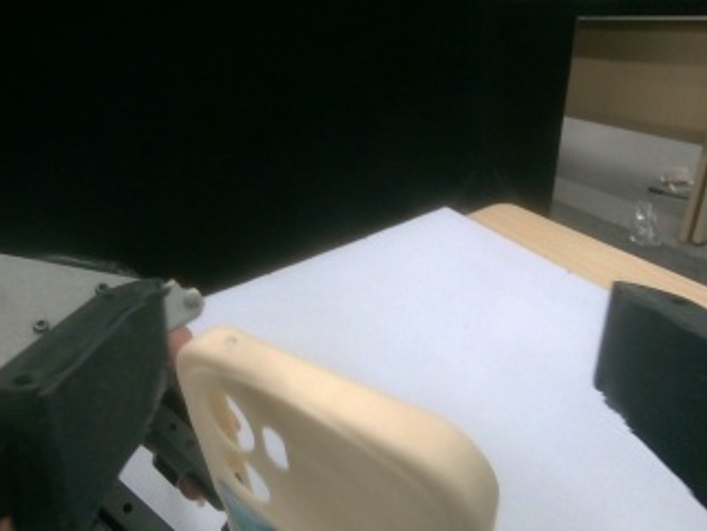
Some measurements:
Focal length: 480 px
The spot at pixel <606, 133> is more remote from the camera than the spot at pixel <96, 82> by 184 cm.
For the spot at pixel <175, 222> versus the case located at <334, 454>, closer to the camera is the case located at <334, 454>.
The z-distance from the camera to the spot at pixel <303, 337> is 44 cm.
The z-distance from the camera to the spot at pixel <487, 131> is 149 cm.
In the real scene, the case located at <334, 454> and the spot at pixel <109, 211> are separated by 83 cm, point to point.
